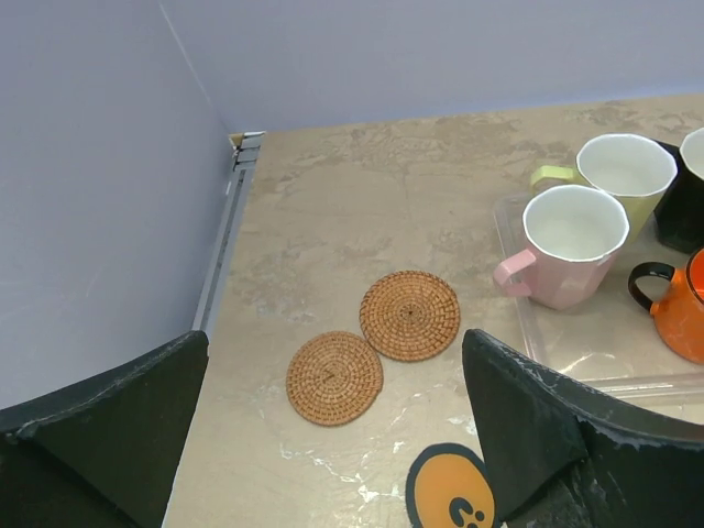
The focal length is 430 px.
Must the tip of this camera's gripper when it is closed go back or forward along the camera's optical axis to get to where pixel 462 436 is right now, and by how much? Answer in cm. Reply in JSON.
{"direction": "forward", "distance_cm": 24.6}

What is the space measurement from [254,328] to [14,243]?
9.37 inches

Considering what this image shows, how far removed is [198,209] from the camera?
23.37 inches

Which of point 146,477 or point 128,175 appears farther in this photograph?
point 128,175

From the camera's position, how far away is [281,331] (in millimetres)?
484

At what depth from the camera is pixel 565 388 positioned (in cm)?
9.1

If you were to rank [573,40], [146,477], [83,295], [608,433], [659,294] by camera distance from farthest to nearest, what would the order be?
[573,40] > [659,294] > [83,295] > [146,477] > [608,433]

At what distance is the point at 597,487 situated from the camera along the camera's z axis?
0.220 feet

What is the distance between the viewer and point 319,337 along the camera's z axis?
468mm

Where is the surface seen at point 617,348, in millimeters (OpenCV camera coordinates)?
(253, 78, 413)

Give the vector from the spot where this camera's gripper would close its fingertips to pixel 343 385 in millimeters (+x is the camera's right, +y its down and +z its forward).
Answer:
(-6, 94, 284)

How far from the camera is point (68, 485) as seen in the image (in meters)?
0.075

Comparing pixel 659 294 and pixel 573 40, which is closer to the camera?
pixel 659 294

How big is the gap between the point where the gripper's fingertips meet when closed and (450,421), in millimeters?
297

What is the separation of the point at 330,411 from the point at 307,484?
0.068 metres

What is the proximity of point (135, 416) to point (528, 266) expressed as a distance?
34.2 centimetres

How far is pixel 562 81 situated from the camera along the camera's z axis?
0.591 metres

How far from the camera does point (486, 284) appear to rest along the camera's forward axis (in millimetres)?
473

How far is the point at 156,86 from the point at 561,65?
526 millimetres

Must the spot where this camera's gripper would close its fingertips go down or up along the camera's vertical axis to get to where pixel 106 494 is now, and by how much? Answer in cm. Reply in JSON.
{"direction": "down", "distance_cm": 2.1}

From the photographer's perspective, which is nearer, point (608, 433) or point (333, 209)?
point (608, 433)

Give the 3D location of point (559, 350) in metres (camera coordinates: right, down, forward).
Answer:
(0.199, 0.082, 0.421)

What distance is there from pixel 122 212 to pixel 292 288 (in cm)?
19.9

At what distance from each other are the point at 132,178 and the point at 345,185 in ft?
0.859

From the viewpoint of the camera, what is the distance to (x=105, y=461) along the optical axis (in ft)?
0.282

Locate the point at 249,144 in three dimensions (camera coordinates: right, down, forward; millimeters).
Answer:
(-175, -198, 689)

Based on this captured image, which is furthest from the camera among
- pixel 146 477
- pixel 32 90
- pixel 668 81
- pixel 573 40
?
pixel 668 81
